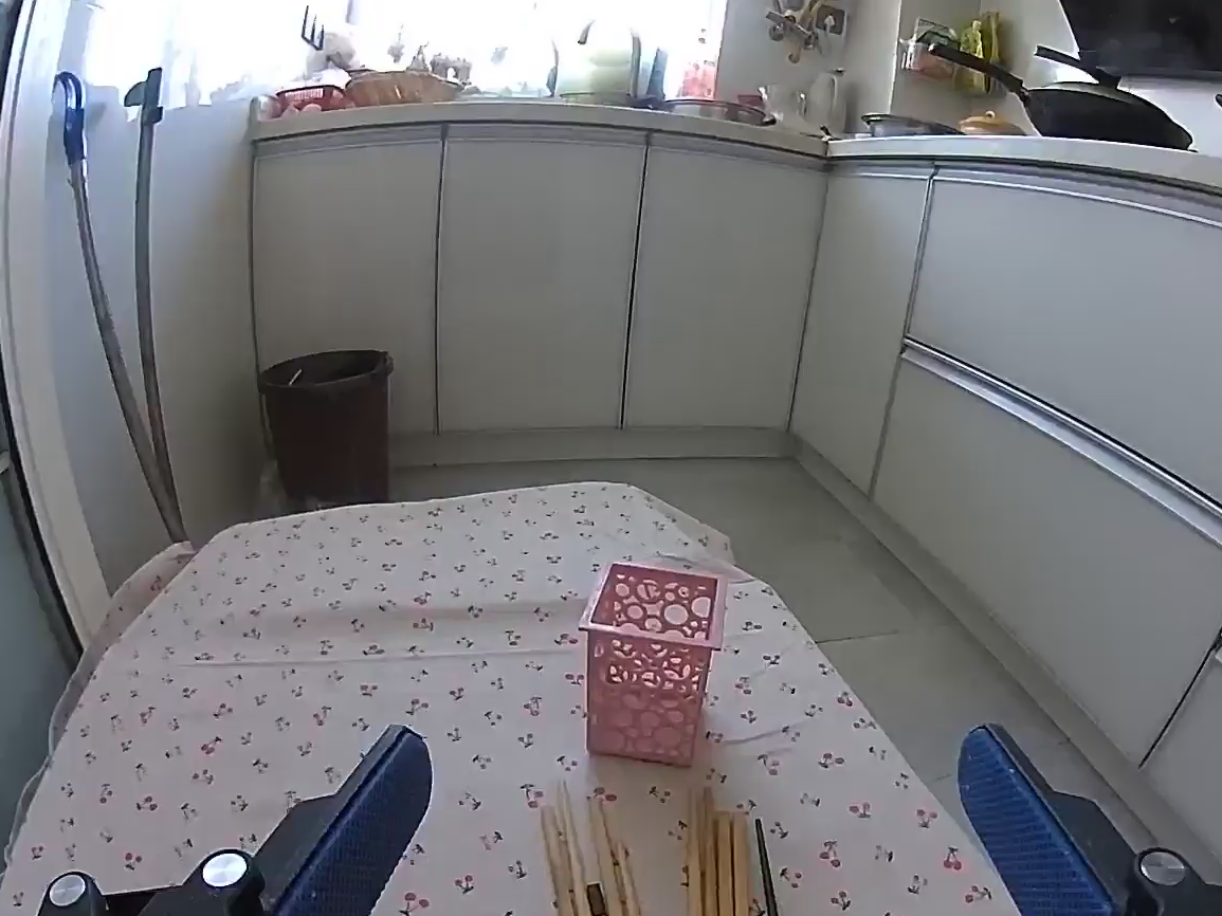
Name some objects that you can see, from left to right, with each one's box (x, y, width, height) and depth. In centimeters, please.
- brown trash can: [259, 350, 134, 159]; 92.4 cm
- pink plastic basket: [582, 563, 142, 203]; 36.5 cm
- black frying pan: [924, 40, 268, 109]; 73.7 cm

